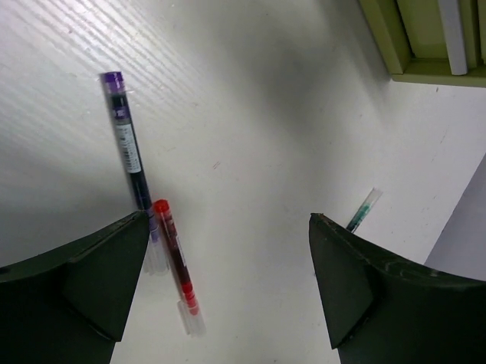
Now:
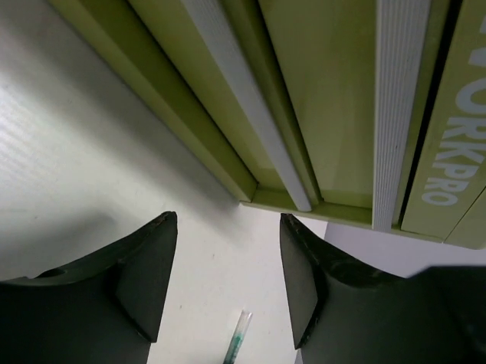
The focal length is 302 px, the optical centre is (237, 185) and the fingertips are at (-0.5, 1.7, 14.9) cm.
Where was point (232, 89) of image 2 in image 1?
out of view
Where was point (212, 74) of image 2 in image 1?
out of view
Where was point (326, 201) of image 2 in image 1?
[485, 64]
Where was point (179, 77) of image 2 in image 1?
out of view
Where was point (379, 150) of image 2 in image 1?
out of view
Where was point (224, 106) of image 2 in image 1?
out of view
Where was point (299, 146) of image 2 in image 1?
out of view
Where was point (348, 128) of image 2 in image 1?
out of view
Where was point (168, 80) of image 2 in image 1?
out of view
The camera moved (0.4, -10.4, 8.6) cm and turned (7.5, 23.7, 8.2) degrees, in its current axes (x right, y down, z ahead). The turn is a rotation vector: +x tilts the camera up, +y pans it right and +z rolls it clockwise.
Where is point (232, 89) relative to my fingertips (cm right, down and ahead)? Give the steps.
Same point in image 1: out of view, so can't triangulate
Estimated depth ~ 13.9 cm
Right of the camera = (x - centre x) * depth / focal length = (232 - 237) * 13.9 / 302 = -0.2 cm
Down from the camera = (y - centre y) * depth / focal length = (89 - 185) * 13.9 / 302 = -4.4 cm
From the fingertips = (right, down, depth) - fingertips = (-0.2, -4.4, 13.9) - (-0.5, 1.7, 14.9) = (0.3, -6.1, -1.0) cm
Is that point where the fingertips would close? no
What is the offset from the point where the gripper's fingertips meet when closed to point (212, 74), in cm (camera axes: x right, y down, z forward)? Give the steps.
Same point in image 1: out of view, so can't triangulate
Estimated depth ~ 16.1 cm
Right of the camera = (x - centre x) * depth / focal length = (212 - 237) * 16.1 / 302 = -1.3 cm
Down from the camera = (y - centre y) * depth / focal length = (74 - 185) * 16.1 / 302 = -5.9 cm
From the fingertips = (right, down, depth) - fingertips = (-1.3, -5.9, 16.1) - (-0.5, 1.7, 14.9) = (-0.8, -7.6, 1.2) cm
Is that point where the fingertips would close? no
